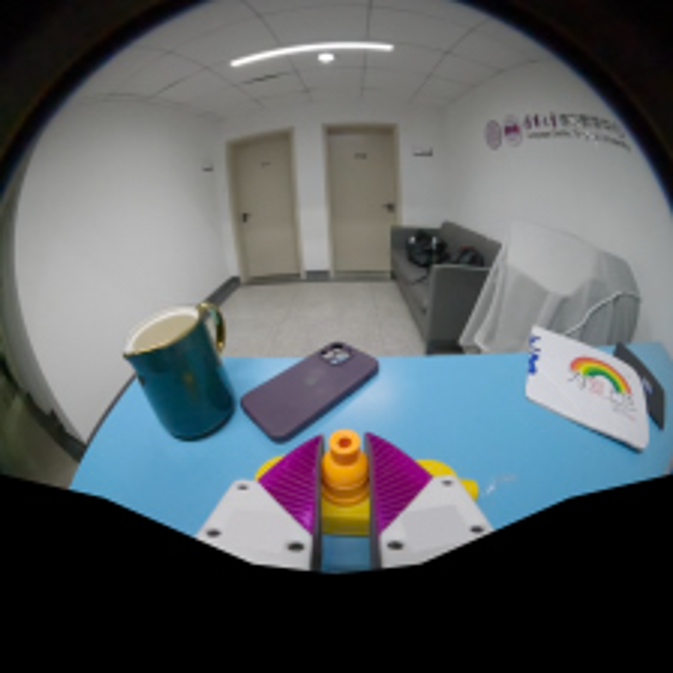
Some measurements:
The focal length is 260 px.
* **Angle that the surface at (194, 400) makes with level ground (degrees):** 85 degrees
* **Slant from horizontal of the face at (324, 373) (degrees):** 0 degrees
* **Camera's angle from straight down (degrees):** 59 degrees
